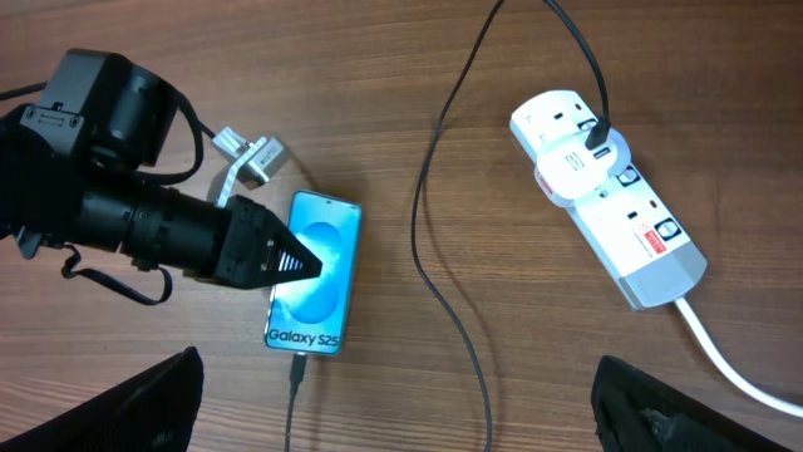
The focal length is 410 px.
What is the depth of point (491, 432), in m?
0.340
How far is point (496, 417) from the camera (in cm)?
34.3
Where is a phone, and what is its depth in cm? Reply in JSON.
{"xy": [305, 328], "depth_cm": 36.0}
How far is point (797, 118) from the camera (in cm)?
35.0
